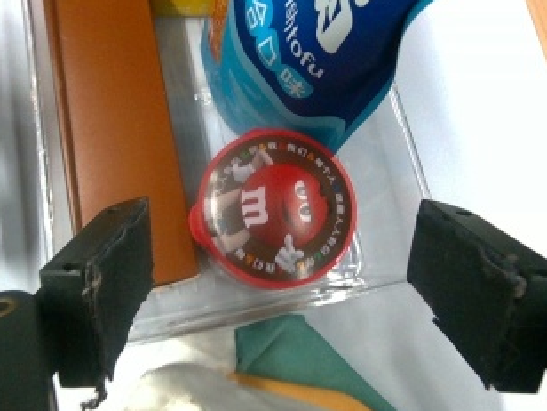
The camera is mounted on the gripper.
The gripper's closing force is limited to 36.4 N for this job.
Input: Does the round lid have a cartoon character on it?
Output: Yes, there is a red cartoon character on the lid.
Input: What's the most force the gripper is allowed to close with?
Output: 36.4 N
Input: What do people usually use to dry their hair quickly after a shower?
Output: A hair dryer
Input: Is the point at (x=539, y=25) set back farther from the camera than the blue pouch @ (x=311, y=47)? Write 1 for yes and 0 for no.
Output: 1
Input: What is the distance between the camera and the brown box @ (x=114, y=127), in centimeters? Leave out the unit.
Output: 16.4
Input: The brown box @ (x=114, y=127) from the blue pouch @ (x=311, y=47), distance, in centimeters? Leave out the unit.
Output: 9.4
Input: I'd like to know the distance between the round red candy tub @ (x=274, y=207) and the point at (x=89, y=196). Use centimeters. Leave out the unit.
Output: 7.8
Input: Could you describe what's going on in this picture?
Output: A gripper with two black fingers is over a clear plastic container holding a round red M&M's tub, a blue pouch and a long brown box. Below the container are some green, orange and whitish items on a pale surface.
